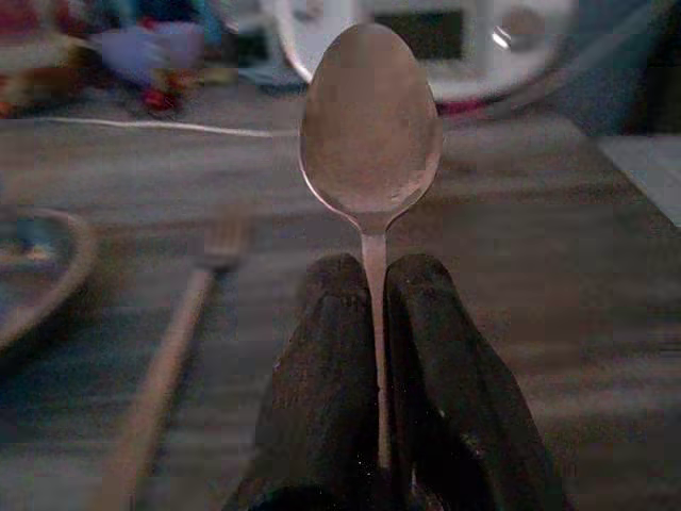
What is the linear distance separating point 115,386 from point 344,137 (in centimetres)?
13.0

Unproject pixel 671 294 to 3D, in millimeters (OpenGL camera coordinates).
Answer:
(145, -21, -184)

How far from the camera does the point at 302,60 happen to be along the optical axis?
1.341 feet

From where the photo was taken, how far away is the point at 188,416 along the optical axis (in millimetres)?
153

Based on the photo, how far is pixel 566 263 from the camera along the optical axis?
0.21m

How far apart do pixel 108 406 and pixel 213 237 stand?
4.39 inches

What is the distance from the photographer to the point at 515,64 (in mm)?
371

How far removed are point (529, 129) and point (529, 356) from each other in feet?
0.81

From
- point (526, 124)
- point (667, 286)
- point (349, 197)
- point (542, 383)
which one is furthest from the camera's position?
point (526, 124)

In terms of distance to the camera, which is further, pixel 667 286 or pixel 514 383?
pixel 667 286

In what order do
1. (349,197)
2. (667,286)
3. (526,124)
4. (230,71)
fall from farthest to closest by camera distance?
(230,71) > (526,124) > (667,286) > (349,197)

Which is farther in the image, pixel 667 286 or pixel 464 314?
pixel 667 286

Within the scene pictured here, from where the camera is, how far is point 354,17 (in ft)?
1.32

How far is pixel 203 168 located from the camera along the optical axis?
0.34m

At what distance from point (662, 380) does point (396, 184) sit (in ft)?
0.40

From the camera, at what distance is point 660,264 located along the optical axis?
0.659 feet

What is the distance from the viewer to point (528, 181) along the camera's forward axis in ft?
0.92

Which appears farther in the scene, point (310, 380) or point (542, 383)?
point (542, 383)

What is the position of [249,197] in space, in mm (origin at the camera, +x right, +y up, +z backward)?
(-60, 33, -289)

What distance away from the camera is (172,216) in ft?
0.90

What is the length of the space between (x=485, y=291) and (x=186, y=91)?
457 mm

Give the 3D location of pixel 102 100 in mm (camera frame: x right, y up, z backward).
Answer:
(-278, 172, -506)

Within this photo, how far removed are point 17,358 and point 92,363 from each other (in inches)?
1.30
